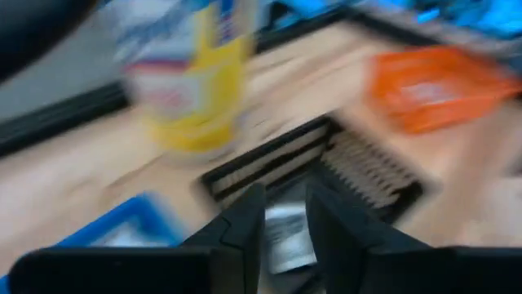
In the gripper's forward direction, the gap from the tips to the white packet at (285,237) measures 8.9 cm.
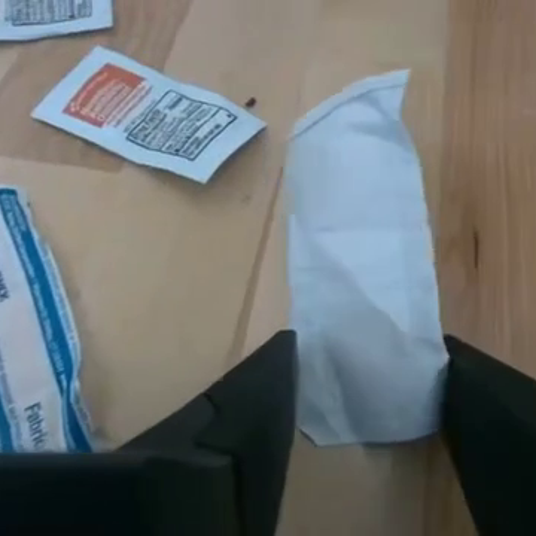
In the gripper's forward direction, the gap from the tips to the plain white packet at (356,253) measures 0.9 cm.
